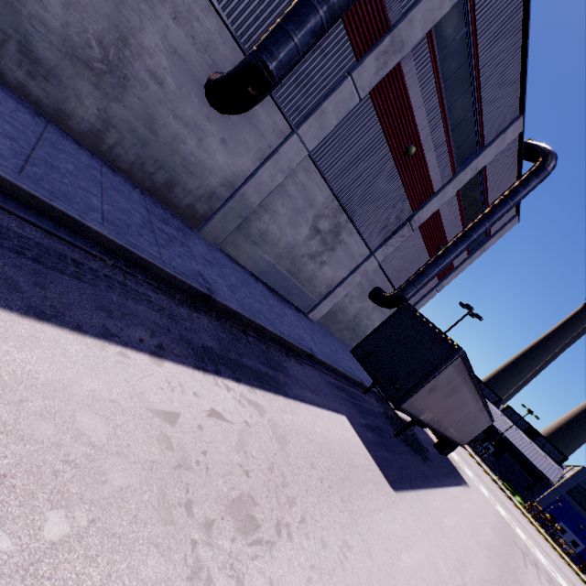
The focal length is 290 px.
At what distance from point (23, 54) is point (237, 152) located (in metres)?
5.30

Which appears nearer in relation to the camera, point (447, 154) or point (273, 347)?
point (273, 347)

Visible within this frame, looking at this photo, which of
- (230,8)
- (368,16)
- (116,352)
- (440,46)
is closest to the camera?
(116,352)

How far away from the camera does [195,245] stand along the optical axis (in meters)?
9.07

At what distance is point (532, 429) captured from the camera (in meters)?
53.2

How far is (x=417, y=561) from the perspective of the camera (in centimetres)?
568

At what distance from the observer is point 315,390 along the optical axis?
8.61 m

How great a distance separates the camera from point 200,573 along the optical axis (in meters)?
2.52

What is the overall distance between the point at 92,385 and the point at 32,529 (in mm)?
1322

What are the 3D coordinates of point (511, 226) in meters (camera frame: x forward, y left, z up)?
(21.06, -15.70, 4.77)

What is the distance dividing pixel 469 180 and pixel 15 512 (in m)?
20.1

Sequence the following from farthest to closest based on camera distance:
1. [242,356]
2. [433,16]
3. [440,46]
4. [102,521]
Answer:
[440,46], [433,16], [242,356], [102,521]

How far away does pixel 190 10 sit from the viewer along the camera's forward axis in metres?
7.28

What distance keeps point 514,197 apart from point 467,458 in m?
29.2

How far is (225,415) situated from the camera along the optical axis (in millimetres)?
4414

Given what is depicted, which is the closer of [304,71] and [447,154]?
[304,71]

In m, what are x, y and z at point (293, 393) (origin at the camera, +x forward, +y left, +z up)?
(7.14, -0.01, -2.44)

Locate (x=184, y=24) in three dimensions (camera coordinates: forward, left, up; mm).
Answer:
(7371, 2730, 6761)

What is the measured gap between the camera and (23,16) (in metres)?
6.20

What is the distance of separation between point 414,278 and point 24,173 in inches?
659

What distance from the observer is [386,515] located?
20.2 ft

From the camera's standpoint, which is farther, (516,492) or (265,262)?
(516,492)

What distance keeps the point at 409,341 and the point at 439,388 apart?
6.49ft
